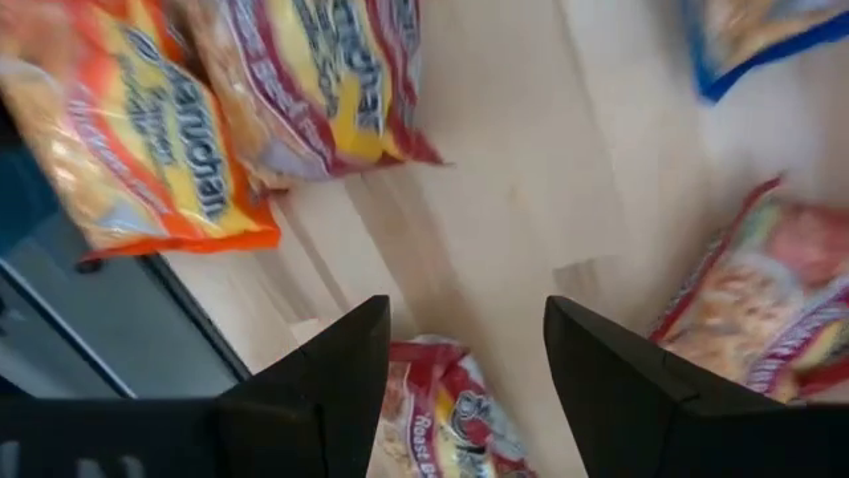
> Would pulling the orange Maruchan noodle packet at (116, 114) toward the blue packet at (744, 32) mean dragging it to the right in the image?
yes
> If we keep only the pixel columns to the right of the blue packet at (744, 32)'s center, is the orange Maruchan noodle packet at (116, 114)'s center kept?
no
